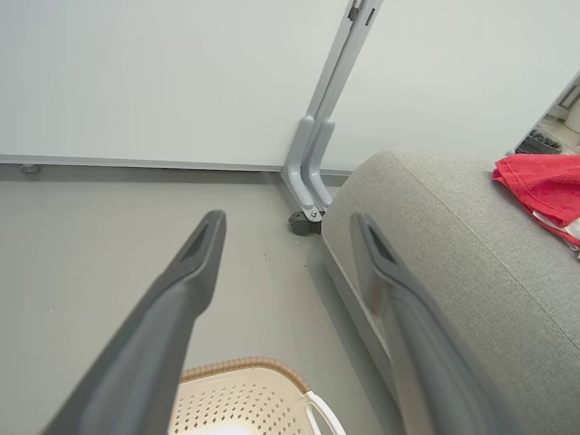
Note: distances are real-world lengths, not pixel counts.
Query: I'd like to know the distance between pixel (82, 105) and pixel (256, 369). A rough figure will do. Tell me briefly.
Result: roughly 554 millimetres
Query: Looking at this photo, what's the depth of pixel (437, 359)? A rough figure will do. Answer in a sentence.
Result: Pixel (437, 359) sits about 62 millimetres away.
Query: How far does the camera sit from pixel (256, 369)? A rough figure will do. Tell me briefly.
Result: 376 millimetres.
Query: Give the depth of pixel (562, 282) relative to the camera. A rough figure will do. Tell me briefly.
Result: Somewhere near 360 millimetres.
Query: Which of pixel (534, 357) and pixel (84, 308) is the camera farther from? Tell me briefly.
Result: Farther: pixel (84, 308)
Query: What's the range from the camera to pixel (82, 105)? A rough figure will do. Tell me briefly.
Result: Roughly 556 millimetres.
